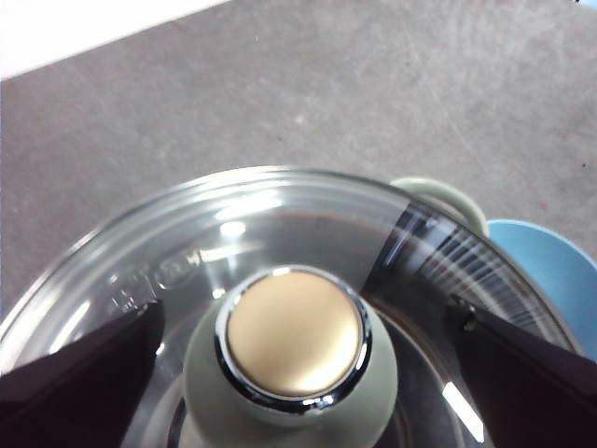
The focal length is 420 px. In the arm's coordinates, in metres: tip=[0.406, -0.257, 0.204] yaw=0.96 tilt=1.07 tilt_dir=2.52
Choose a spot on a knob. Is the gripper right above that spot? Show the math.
Knob: pixel (294, 346)
Going straight down, the gripper lands at: (305, 310)
Offset right in the image ≈ -0.002 m
Offset up in the image ≈ -0.014 m
Image right, in the arm's axes = (cos(yaw), sin(yaw)) = (cos(0.96), sin(0.96)) = (0.574, 0.819)
Image up, in the arm's axes = (-sin(yaw), cos(yaw)) = (-0.819, 0.574)
Move = offset right * image right + offset up * image up = -0.002 * (0.574, 0.819) + (-0.014) * (-0.819, 0.574) = (0.010, -0.010) m
New position = tip + move = (0.406, -0.257) + (0.010, -0.010) = (0.416, -0.267) m
Length of the move = sqrt(0.010^2 + (-0.010)^2) = 0.014 m
Lined up (within 0.02 m)? 0.014 < 0.02, so yes
